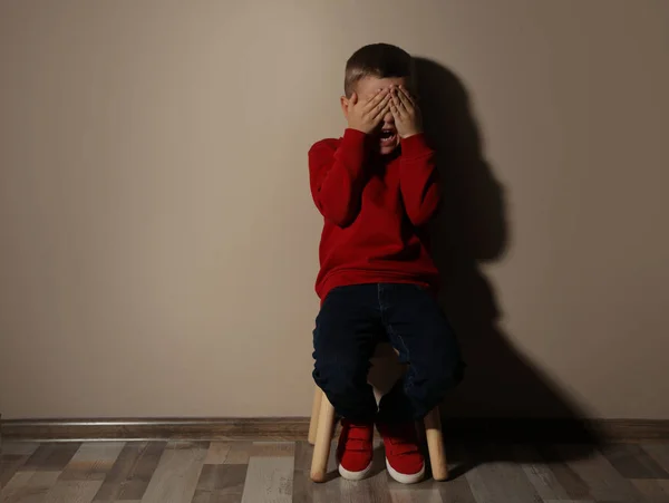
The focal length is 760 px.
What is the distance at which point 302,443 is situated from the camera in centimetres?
157

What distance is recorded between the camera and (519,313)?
1567 millimetres

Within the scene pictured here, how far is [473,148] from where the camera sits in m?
1.51

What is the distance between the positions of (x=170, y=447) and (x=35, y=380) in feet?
1.04

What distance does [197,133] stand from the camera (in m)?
1.49

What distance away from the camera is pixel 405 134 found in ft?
4.49

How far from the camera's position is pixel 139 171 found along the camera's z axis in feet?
4.91

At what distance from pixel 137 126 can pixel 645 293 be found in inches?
42.7

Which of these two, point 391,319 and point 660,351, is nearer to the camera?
point 391,319

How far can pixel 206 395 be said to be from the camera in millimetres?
1583

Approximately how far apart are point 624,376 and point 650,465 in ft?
0.63

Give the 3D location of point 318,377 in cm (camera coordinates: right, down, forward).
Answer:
(-3, 22, 134)

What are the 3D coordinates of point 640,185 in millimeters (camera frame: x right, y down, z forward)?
(618, -133, 1525)

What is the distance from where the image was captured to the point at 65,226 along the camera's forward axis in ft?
4.97

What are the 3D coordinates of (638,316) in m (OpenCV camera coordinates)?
(0.63, 0.13, 1.57)

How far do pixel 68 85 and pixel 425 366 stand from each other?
34.2 inches

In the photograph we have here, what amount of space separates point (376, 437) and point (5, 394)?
78 centimetres

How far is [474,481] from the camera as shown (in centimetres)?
139

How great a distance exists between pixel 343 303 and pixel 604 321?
0.59m
